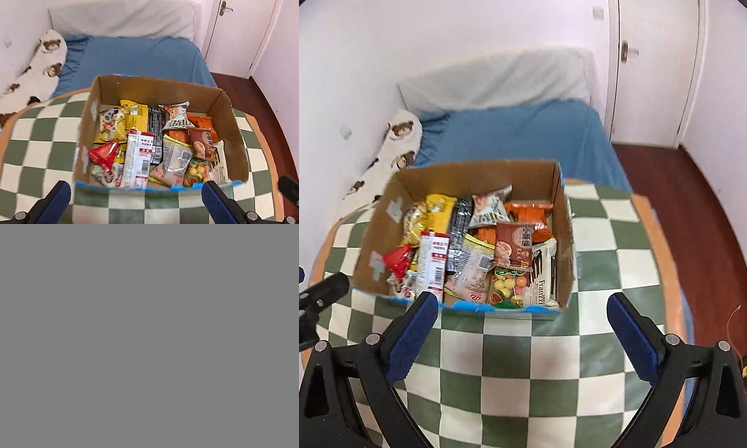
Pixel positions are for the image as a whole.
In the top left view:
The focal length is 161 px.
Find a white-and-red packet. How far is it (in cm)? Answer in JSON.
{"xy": [139, 160], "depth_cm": 33.3}
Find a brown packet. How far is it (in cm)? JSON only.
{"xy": [201, 144], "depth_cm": 32.9}
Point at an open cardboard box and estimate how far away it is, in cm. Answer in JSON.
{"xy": [234, 137], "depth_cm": 32.2}
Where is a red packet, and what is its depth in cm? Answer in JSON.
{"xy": [104, 154], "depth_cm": 31.5}
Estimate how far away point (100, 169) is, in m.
0.318
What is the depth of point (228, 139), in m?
0.342
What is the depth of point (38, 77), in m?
0.943
